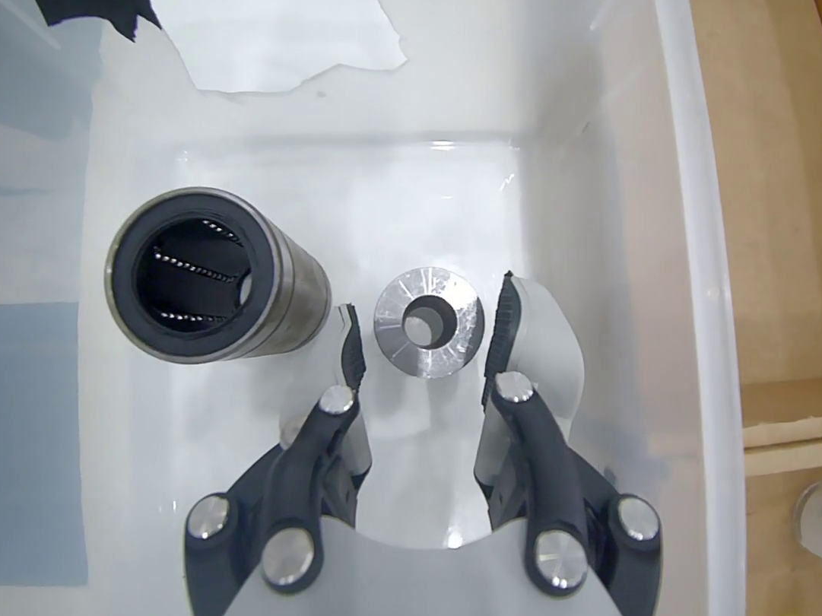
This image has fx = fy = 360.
Side to side, the width of the smaller silver bushing at (427, 322) is about 3.6 centimetres.
Between the torn label at (249, 21) and the dark cylindrical bearing at (204, 281), the lens is nearest to the torn label.
